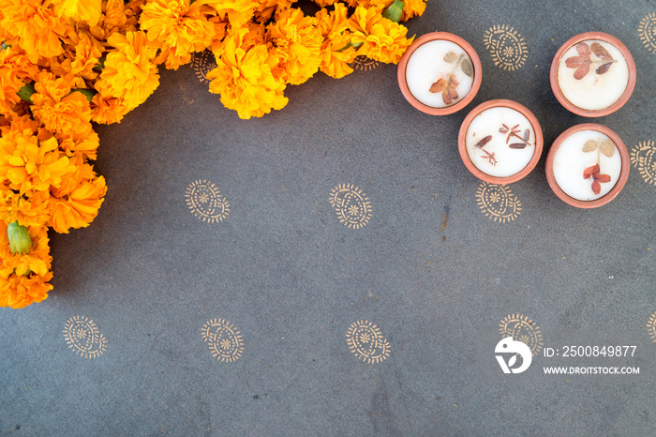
<question>How far back from the lens is the white wax in clay pot seen at (500,142)? A rough figure will do.</question>
<answer>32 cm</answer>
<question>From the camera, how far is the clay pot seen at (592,71)? A rough figure will do.</question>
<answer>32 cm</answer>
<question>Which of the spot at pixel (350,165) and the yellow marigold flower seen at (246,76) is at the greater distance from the camera?</question>
<answer>The spot at pixel (350,165)</answer>
<question>How far from the camera would you say the spot at pixel (109,3) is? A rough figure will do.</question>
<answer>30 cm</answer>
<question>Let me check the distance from the clay pot seen at (592,71) to the white wax in clay pot seen at (500,142). A rough figure will do.</question>
<answer>8 cm</answer>
<question>How far does the spot at pixel (315,226) sit from the yellow marigold flower seen at (246,76)? A rough figure will do.</question>
<answer>12 cm</answer>
<question>How far would I have to move to get from the spot at pixel (350,165) to the spot at pixel (109,3) in a straight line? A rough figure will do.</question>
<answer>19 cm</answer>
<question>What's the range from the camera to the spot at pixel (629,256)? A rough figure will do.</question>
<answer>34 cm</answer>
